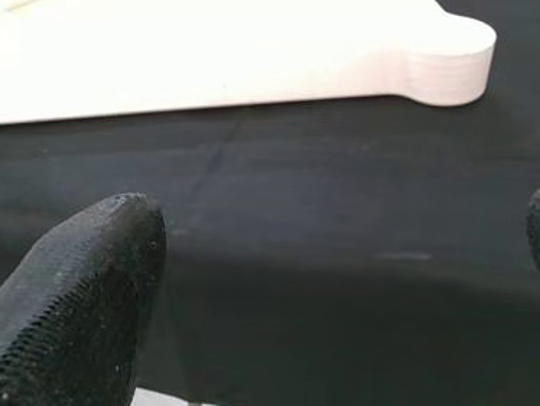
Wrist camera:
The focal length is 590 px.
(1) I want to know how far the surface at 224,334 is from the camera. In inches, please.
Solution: The surface at 224,334 sits about 9.8 inches away.
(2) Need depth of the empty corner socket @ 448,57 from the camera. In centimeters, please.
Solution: It's about 28.9 centimeters away.
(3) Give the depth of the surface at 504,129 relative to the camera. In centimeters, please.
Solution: The surface at 504,129 sits about 28.0 centimeters away.
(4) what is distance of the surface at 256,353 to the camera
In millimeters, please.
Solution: I'd estimate 250 millimeters.
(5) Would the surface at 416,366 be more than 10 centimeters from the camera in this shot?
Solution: yes
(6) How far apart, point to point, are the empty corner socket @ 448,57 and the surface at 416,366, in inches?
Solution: About 6.1 inches apart.
